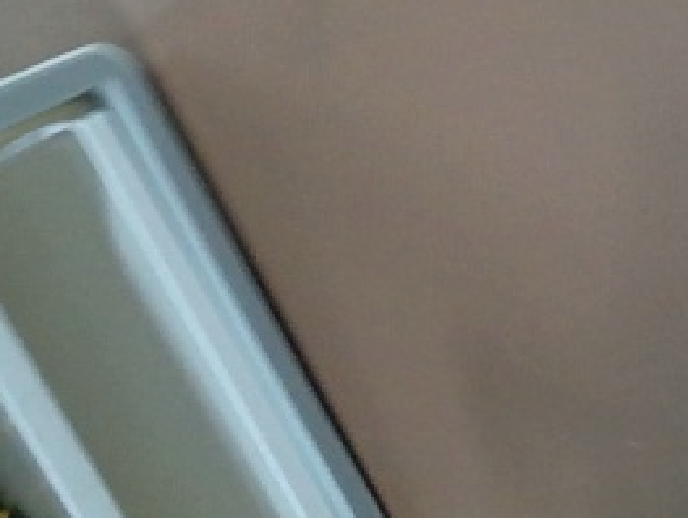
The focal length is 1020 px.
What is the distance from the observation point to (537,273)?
0.902 ft

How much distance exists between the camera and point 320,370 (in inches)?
14.05

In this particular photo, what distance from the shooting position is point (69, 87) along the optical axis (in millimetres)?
318

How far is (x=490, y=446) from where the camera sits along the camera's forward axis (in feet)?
1.048

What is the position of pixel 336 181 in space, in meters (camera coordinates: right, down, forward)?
(-0.002, -0.024, 0.308)

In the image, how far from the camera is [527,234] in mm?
271

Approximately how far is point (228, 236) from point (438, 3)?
13.1 centimetres

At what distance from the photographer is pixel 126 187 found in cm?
33.6

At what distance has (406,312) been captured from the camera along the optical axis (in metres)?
0.315

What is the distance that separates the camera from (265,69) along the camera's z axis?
1.002 ft

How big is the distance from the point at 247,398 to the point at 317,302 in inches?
1.65

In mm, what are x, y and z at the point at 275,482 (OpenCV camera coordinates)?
(-24, 78, 361)

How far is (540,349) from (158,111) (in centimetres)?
14.9

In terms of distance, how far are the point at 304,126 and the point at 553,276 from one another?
89 mm

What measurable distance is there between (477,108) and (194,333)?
135mm

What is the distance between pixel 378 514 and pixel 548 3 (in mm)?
203

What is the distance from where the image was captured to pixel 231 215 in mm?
350

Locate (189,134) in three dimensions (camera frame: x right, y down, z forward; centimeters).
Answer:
(-5.2, -4.2, 34.3)
